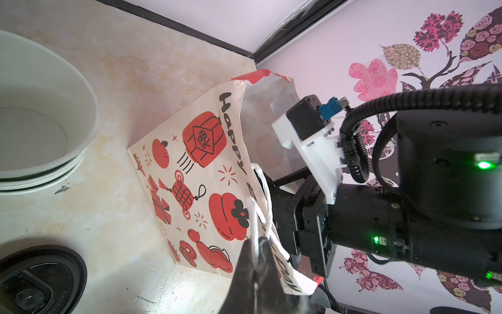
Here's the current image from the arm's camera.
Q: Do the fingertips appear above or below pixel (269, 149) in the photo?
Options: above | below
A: below
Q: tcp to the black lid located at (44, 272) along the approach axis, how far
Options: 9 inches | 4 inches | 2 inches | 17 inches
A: 2 inches
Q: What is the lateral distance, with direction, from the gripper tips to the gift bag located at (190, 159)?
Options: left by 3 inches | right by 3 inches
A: left by 3 inches
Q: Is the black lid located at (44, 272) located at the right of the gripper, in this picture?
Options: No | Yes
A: No
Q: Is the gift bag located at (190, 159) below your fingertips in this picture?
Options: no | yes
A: no
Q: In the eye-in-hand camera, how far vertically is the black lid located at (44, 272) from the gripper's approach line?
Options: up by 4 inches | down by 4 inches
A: down by 4 inches
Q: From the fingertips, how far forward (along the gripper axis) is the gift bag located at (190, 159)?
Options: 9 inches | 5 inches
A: 5 inches
